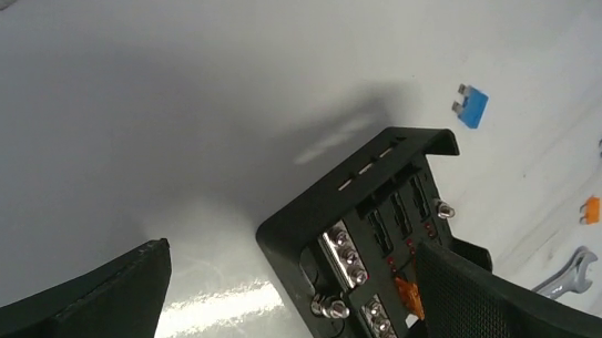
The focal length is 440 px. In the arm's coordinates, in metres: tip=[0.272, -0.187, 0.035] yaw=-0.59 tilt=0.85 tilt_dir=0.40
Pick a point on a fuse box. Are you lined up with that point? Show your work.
Fuse box: pixel (364, 252)
Where the gripper would land if it went straight down: (239, 226)
Error right in the image ~ 0.041 m
Error up in the image ~ -0.011 m
Image right, in the arm's axes = (cos(yaw), sin(yaw)) = (cos(-0.59), sin(-0.59)) = (0.831, -0.556)
Image up, in the arm's axes = (-sin(yaw), cos(yaw)) = (0.556, 0.831)
Move = error right * image right + error up * image up = 0.041 * (0.831, -0.556) + (-0.011) * (0.556, 0.831) = (0.028, -0.032) m
Goal = tip + move = (0.272, -0.187) + (0.028, -0.032) = (0.300, -0.219) m
Length of the move = sqrt(0.028**2 + (-0.032)**2) = 0.043 m
Lined up (within 0.02 m)? 0.043 >= 0.02, so no
